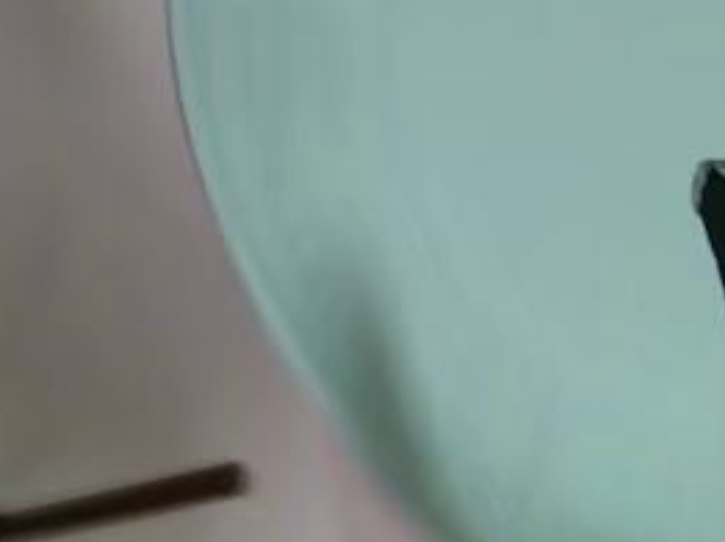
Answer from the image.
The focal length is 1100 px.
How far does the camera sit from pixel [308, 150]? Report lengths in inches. About 6.3 inches
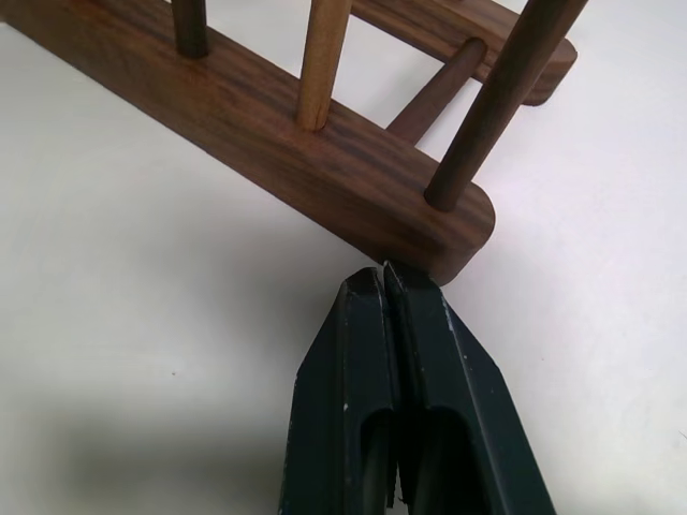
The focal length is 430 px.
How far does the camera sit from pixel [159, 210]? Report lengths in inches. About 4.1 inches
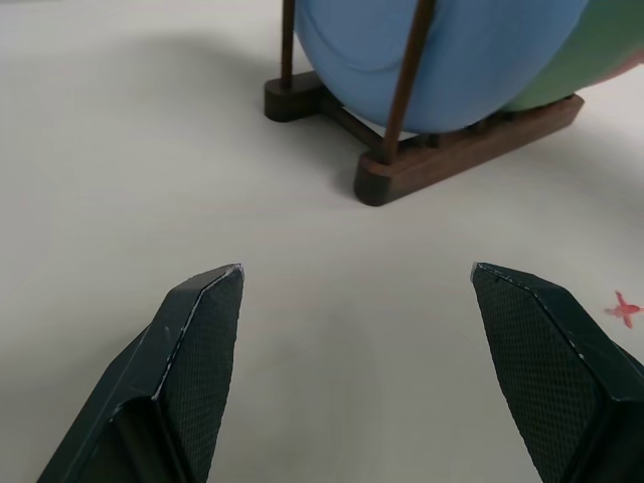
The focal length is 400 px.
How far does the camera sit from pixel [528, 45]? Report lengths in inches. About 5.6 inches
